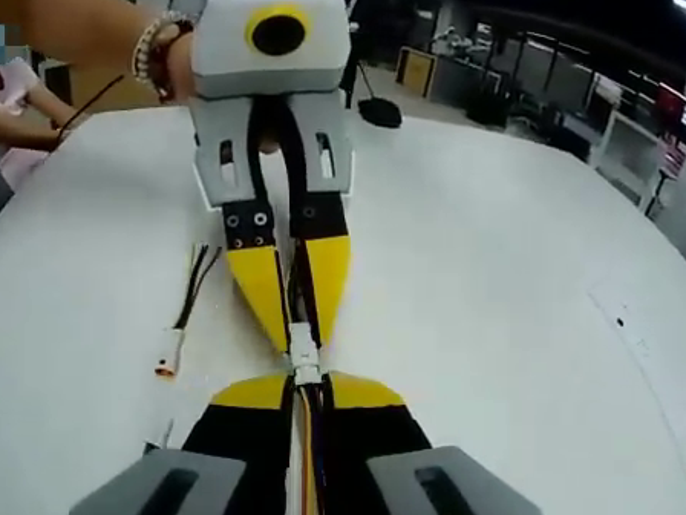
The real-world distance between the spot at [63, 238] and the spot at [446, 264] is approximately 31 cm.
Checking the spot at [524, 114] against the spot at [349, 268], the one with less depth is the spot at [349, 268].
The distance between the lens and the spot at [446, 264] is 25 cm.
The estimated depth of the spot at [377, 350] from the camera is 18 cm.
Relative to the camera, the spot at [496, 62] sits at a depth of 391 cm.
